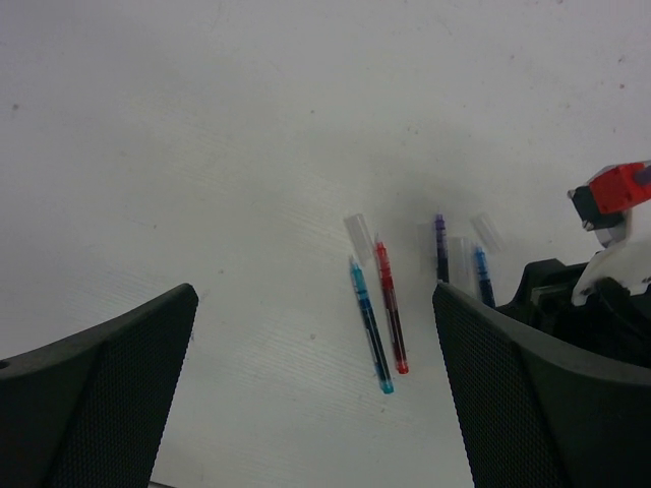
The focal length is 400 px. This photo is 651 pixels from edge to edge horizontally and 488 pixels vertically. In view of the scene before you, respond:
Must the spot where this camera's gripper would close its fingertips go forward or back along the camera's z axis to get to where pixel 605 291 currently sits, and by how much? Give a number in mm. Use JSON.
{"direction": "forward", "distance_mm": 61}

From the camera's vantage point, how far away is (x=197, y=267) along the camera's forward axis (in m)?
0.315

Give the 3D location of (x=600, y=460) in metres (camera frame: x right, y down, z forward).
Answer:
(0.043, 0.034, 0.063)

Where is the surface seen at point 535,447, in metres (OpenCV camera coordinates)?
(0.041, 0.041, 0.079)

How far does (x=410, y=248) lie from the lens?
352 millimetres

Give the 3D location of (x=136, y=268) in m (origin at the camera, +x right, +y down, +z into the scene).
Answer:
(-0.151, 0.017, 0.306)

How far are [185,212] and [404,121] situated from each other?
204mm

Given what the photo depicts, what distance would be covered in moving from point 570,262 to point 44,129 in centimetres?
47.2

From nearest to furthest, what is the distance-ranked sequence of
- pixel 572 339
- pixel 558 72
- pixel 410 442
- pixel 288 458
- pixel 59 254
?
1. pixel 572 339
2. pixel 59 254
3. pixel 288 458
4. pixel 410 442
5. pixel 558 72

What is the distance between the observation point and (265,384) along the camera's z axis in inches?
12.78

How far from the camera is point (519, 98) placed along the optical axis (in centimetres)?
37.8

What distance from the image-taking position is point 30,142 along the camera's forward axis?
11.49 inches

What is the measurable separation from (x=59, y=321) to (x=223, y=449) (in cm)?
16.0

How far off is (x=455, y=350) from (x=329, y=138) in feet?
0.819

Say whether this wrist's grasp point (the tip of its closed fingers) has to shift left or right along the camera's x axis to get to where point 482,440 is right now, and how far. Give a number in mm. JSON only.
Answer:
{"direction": "right", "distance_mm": 49}

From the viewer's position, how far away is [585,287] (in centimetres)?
21.4

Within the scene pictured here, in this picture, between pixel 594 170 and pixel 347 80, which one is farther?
pixel 594 170

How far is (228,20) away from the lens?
323mm

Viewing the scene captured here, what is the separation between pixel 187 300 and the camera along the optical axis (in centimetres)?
14.6

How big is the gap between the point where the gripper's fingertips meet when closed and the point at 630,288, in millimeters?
177

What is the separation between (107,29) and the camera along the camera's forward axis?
0.304 meters

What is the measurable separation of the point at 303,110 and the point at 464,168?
0.155 metres

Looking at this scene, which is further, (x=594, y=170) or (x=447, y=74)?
(x=594, y=170)

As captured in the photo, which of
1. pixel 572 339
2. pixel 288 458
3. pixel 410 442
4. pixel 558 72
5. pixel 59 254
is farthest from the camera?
pixel 558 72

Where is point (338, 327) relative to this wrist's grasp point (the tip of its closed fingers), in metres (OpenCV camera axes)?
(0.014, 0.044, 0.190)

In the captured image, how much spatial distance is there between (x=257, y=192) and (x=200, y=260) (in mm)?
71

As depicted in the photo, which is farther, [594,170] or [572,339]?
[594,170]
